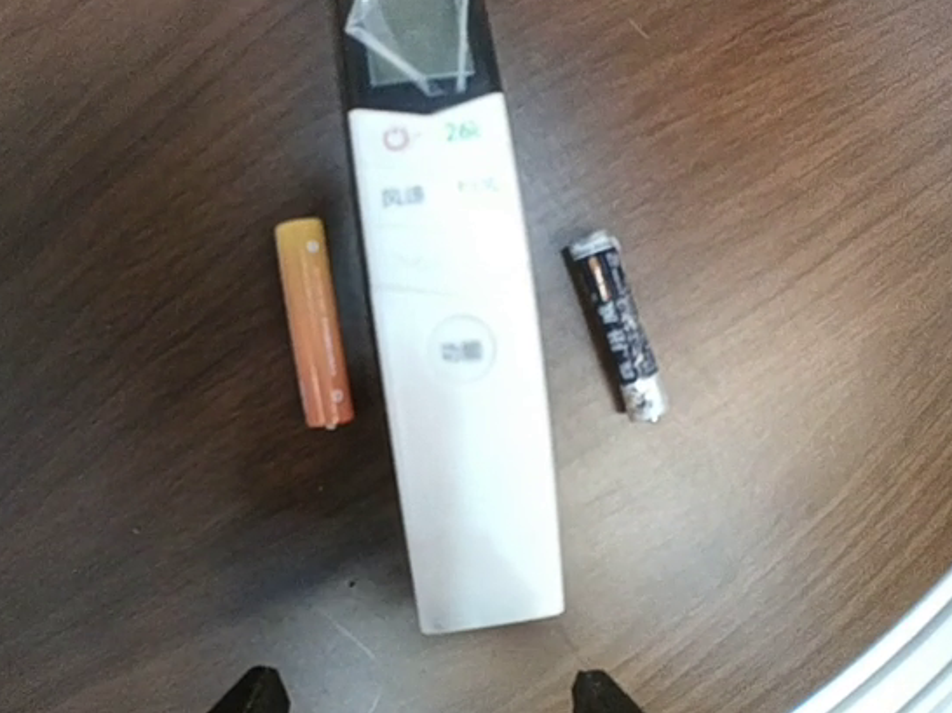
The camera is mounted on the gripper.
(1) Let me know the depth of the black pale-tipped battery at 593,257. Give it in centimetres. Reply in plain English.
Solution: It's roughly 11.6 cm from the lens.
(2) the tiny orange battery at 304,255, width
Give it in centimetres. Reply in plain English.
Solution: About 1.0 cm.
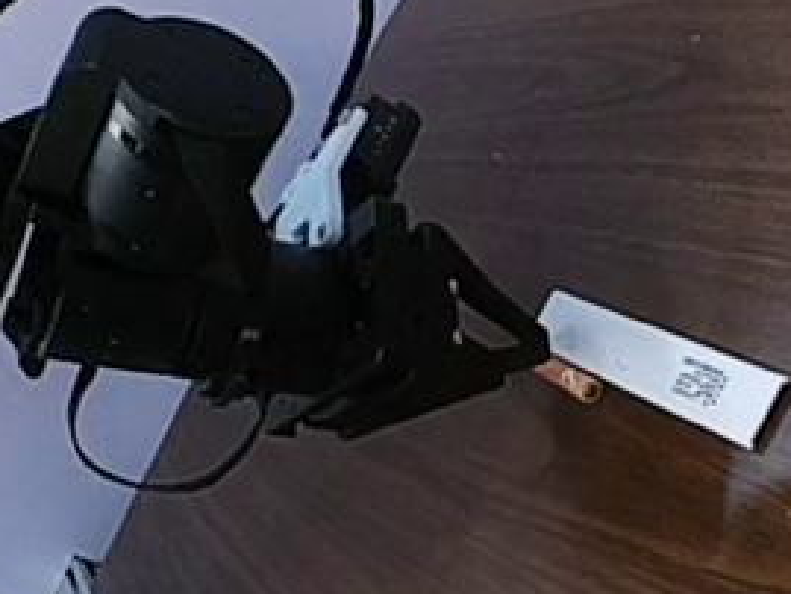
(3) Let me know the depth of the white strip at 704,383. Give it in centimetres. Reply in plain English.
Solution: It's roughly 36.9 cm from the lens.
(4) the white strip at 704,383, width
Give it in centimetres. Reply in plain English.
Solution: About 3.0 cm.
